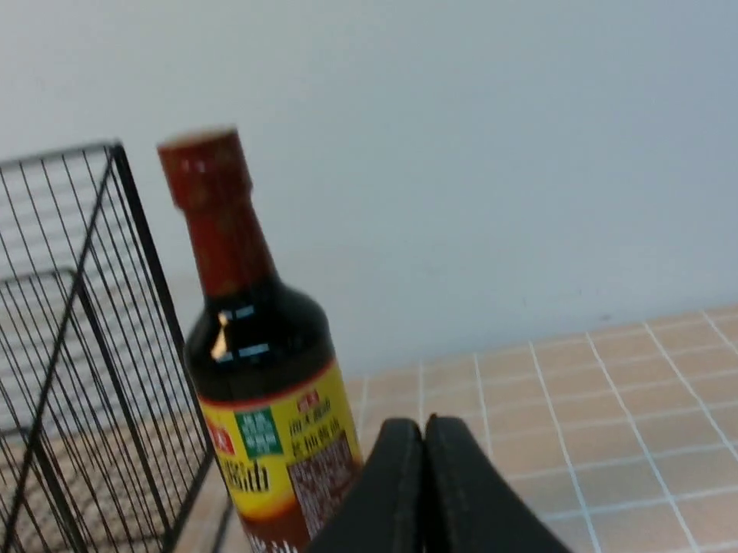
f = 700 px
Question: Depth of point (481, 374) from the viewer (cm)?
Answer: ~56.3 centimeters

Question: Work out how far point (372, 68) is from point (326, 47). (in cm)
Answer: ~3.7 centimeters

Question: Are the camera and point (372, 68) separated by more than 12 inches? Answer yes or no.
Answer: yes

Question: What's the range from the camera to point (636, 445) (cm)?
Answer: ~42.9 centimeters

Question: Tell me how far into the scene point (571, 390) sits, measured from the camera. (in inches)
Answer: ~19.9 inches

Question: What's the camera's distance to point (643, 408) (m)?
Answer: ~0.464 meters

